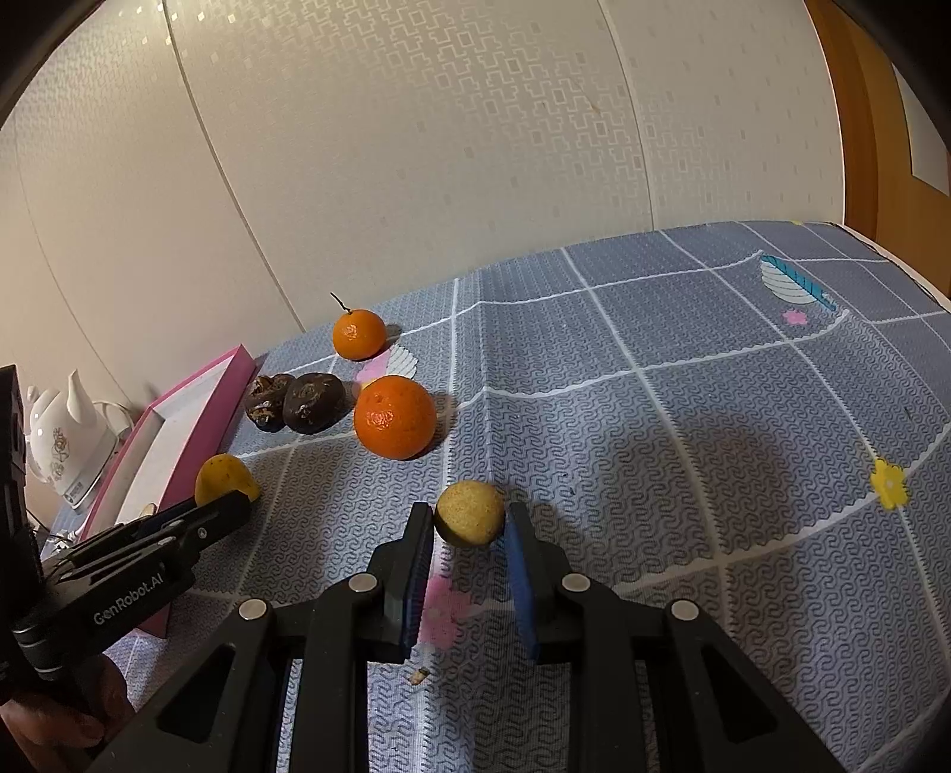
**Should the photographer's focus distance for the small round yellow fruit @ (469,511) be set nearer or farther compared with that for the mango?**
Nearer

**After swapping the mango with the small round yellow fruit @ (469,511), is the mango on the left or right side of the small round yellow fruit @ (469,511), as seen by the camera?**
Right

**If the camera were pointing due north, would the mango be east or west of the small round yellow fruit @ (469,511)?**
West

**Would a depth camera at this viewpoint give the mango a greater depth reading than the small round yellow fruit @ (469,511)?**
Yes

